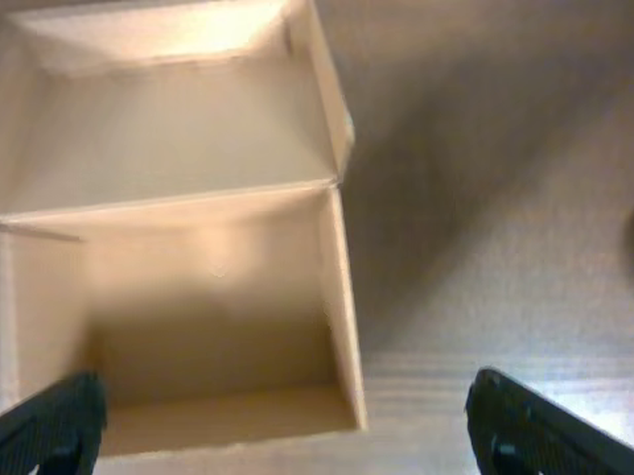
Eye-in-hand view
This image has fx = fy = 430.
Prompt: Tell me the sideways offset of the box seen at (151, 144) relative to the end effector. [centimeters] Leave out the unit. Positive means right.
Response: -8.3

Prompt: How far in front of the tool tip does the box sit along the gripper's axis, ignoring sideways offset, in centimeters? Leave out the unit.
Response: 17.8

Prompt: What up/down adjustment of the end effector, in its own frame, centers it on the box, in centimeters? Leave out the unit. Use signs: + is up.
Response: +1.2

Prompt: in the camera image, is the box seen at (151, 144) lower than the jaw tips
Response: no

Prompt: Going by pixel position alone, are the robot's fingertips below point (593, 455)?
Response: no

